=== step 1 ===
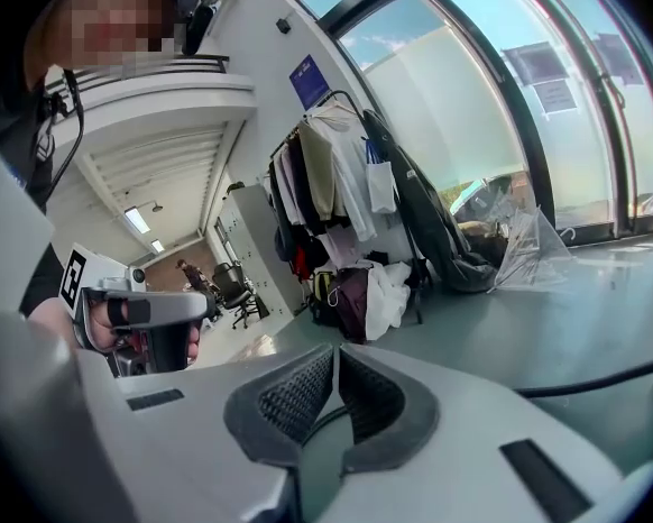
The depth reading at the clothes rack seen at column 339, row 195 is 34.8 inches.
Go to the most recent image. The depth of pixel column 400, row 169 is 31.3 inches.
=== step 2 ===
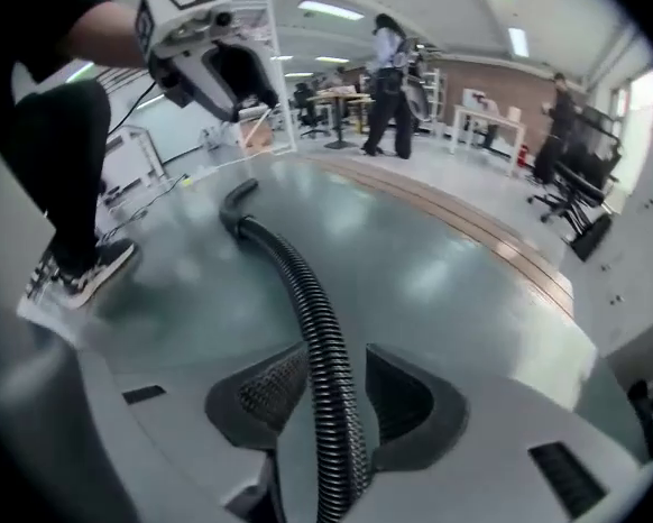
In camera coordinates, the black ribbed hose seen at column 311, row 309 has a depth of 5.2 inches.
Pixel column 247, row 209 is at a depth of 14.9 inches.
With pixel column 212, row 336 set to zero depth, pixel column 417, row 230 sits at 3.9 inches.
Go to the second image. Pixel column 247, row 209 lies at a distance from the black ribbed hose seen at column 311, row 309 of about 13.5 inches.
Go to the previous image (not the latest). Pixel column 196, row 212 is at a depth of 159.4 inches.
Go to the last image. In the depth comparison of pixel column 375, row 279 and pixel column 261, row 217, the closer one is pixel column 375, row 279.
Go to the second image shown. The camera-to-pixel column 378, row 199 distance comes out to 14.1 inches.
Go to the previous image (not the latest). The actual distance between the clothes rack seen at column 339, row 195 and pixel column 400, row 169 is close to 14.4 inches.
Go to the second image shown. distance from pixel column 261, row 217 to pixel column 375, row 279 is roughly 10.5 inches
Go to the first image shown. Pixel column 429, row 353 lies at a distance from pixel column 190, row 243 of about 260.3 inches.
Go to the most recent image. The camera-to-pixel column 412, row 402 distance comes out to 2.3 inches.
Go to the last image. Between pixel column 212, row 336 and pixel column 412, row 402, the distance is 8.3 inches.
